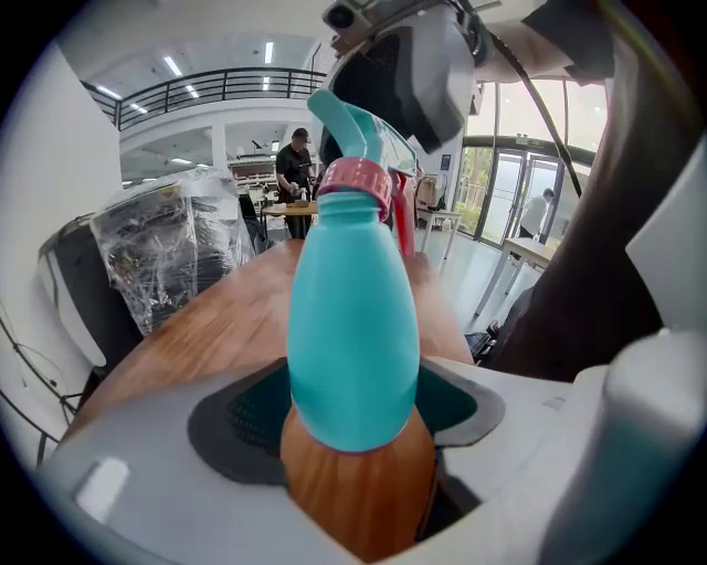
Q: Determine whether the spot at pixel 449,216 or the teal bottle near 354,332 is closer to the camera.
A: The teal bottle near 354,332.
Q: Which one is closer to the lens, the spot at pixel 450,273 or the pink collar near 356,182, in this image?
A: The pink collar near 356,182.
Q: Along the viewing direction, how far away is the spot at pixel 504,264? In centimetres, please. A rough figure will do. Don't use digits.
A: One hundred eight centimetres.
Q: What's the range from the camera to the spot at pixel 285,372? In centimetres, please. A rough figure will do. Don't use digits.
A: Seven centimetres.
